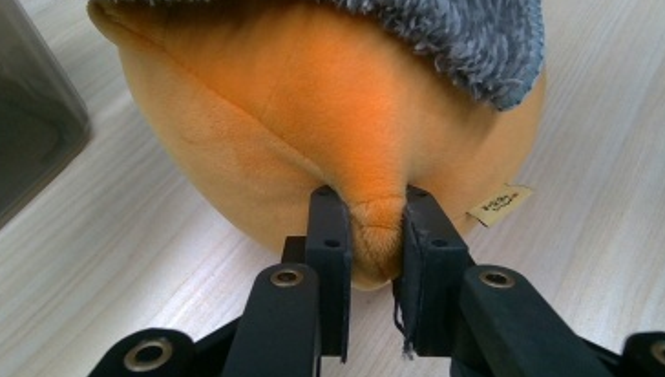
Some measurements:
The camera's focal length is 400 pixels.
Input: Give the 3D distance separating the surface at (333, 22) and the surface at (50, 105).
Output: The surface at (50, 105) lies at a distance from the surface at (333, 22) of about 17.0 cm.
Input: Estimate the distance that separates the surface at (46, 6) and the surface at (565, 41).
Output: The real-world distance between the surface at (46, 6) and the surface at (565, 41) is approximately 36.1 cm.
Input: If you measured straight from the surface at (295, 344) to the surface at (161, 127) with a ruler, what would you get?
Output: Going straight from the surface at (295, 344) to the surface at (161, 127) covers 7.7 cm.
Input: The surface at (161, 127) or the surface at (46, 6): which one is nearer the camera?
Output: Between the surface at (161, 127) and the surface at (46, 6), the lens is nearest to the surface at (161, 127).
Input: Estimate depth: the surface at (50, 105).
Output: The surface at (50, 105) is at a depth of 18.9 cm.
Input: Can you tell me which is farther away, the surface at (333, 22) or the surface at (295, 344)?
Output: When the surface at (333, 22) and the surface at (295, 344) are compared by camera distance, the farther is the surface at (333, 22).
